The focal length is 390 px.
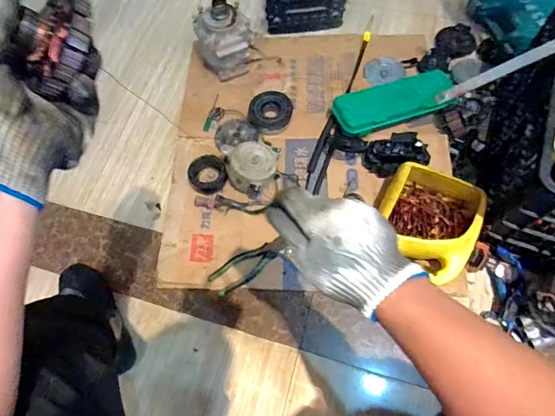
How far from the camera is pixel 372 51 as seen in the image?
1055 mm

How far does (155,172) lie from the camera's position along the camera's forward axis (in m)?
0.933

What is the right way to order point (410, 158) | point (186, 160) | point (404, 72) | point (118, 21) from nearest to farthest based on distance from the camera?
point (410, 158), point (186, 160), point (404, 72), point (118, 21)

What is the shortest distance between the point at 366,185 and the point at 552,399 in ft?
2.127

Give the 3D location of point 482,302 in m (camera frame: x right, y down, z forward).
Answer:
(0.404, 0.186, 0.805)

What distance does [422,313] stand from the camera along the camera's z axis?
306mm

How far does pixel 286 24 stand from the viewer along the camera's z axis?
42.63 inches

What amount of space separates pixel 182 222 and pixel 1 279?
606 millimetres

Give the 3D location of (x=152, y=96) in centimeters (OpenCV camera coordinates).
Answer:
(-33.6, -29.6, 103.6)

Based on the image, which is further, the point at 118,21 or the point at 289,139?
the point at 118,21

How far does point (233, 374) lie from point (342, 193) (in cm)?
43.6

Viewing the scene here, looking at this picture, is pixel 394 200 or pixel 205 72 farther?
pixel 205 72

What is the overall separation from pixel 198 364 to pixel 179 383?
49 millimetres

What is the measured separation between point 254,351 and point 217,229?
26.4 cm

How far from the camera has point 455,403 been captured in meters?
0.281

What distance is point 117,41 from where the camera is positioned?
3.709 ft

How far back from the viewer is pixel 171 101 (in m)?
1.023

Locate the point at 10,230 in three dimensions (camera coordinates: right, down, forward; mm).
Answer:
(-180, 15, 255)

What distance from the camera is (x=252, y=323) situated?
0.790 metres

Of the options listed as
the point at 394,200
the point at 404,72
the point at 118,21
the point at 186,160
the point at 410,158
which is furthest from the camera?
the point at 118,21

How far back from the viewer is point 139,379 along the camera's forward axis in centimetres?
74.2

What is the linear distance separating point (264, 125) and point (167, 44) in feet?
1.402
